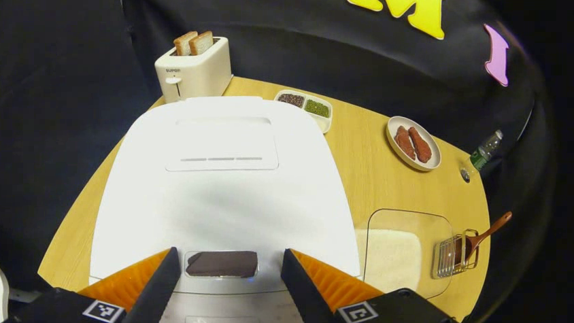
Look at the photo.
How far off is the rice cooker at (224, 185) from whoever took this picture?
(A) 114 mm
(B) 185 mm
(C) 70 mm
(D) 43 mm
B
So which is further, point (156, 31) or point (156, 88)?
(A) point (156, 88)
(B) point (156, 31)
A
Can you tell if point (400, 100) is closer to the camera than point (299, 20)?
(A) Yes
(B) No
B
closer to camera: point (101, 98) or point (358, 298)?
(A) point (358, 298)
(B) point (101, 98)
A
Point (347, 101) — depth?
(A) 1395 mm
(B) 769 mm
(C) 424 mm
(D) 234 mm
B
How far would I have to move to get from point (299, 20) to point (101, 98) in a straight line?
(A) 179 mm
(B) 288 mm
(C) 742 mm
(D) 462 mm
C
